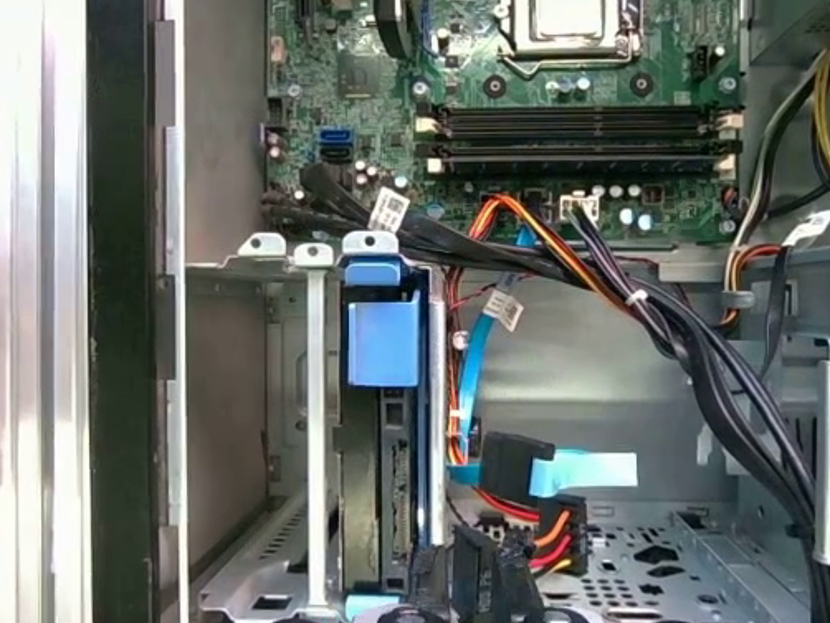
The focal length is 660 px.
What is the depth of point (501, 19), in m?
0.337
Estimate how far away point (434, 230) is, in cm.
27.5
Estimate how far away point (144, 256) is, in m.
0.190
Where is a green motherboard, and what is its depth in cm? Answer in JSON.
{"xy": [635, 111], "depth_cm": 32.8}
